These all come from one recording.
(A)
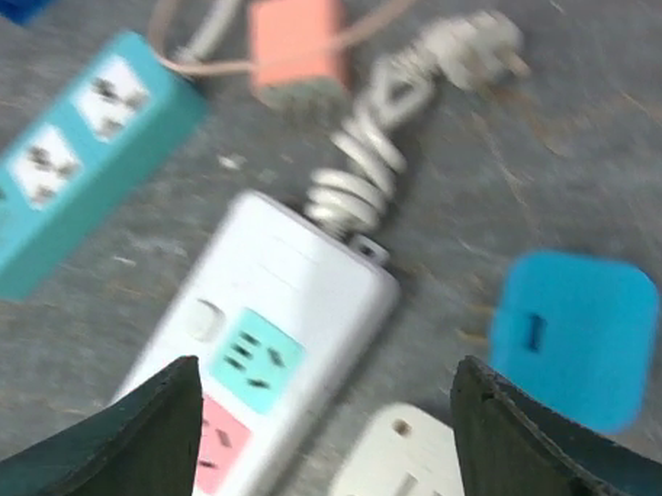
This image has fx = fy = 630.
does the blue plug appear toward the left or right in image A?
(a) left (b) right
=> b
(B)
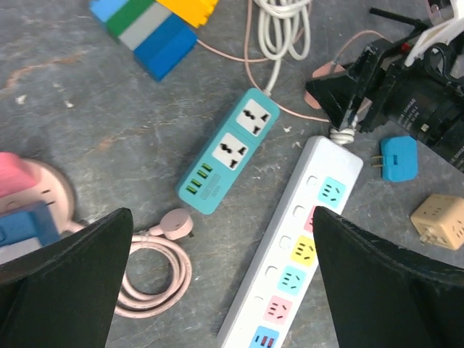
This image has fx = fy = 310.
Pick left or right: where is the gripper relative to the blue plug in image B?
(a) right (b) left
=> b
